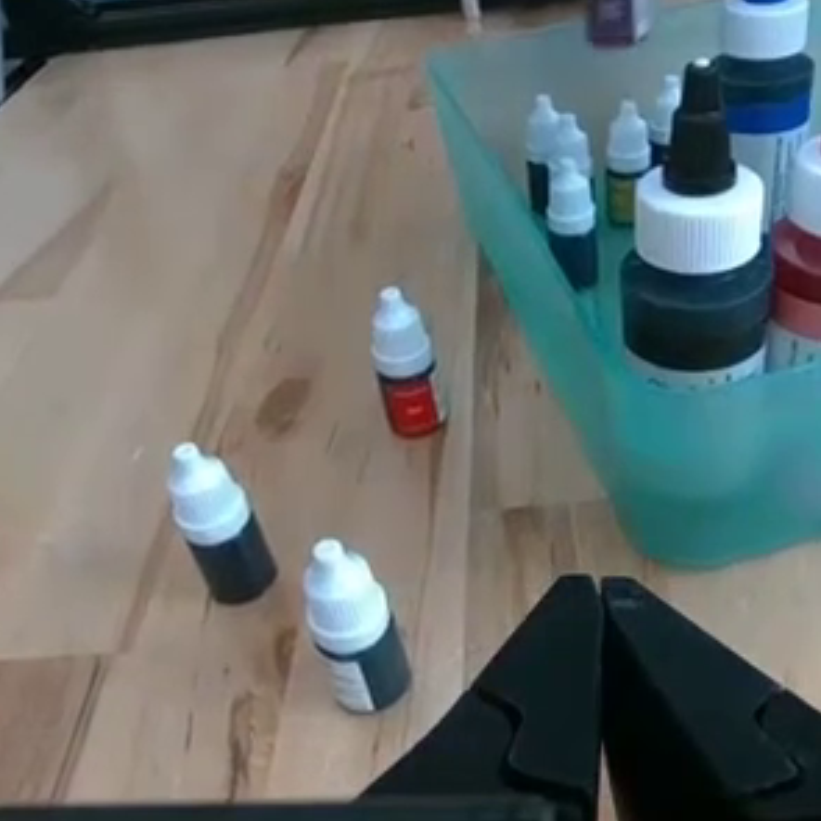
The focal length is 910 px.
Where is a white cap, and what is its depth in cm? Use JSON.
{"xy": [346, 596], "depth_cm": 19.6}
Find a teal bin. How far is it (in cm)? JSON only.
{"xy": [755, 466], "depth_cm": 20.7}
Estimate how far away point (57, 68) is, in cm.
62.4
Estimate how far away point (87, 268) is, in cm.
40.2
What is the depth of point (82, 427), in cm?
31.4
